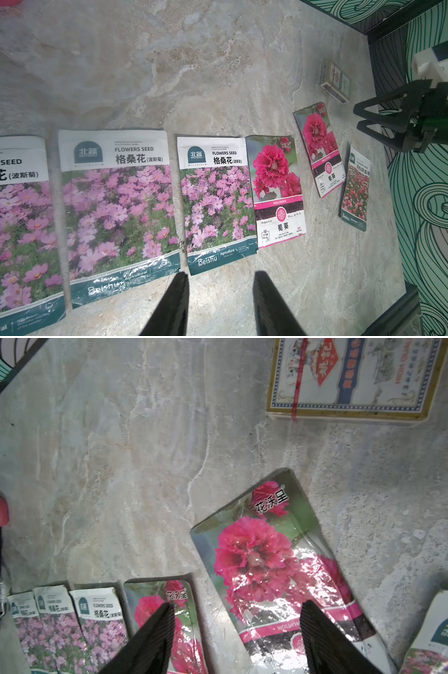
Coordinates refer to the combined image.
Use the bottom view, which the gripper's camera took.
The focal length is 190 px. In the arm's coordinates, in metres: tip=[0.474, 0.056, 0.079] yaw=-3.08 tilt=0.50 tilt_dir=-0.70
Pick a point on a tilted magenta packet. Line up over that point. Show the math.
Tilted magenta packet: pixel (273, 571)
Going straight down, the gripper lands at: (264, 555)
Offset right in the image: about 0.007 m
Offset up in the image: about -0.011 m
Image right, in the arm's axes = (cos(yaw), sin(yaw)) = (cos(-3.08), sin(-3.08)) = (-0.998, -0.062)
Image up, in the arm's axes = (-sin(yaw), cos(yaw)) = (0.062, -0.998)
Move = offset right * image right + offset up * image up = 0.007 * (-0.998, -0.062) + (-0.011) * (0.062, -0.998) = (-0.008, 0.011) m
New position = tip + move = (0.474, 0.056) + (-0.008, 0.011) = (0.466, 0.067) m
Distance to move = sqrt((-0.008)^2 + 0.011^2) = 0.014 m
Already lined up (within 0.02 m)? 0.014 < 0.02, so yes
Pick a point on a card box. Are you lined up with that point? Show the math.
Card box: pixel (352, 375)
Going straight down, the gripper lands at: (264, 555)
Offset right in the image: about 0.054 m
Offset up in the image: about 0.121 m
Image right, in the arm's axes = (cos(yaw), sin(yaw)) = (cos(-3.08), sin(-3.08)) = (-0.998, -0.062)
Image up, in the arm's axes = (-sin(yaw), cos(yaw)) = (0.062, -0.998)
Move = offset right * image right + offset up * image up = 0.054 * (-0.998, -0.062) + 0.121 * (0.062, -0.998) = (-0.046, -0.124) m
New position = tip + move = (0.474, 0.056) + (-0.046, -0.124) = (0.428, -0.068) m
Distance to move = sqrt((-0.046)^2 + (-0.124)^2) = 0.132 m
Lined up (within 0.02 m)? 0.132 >= 0.02, so no
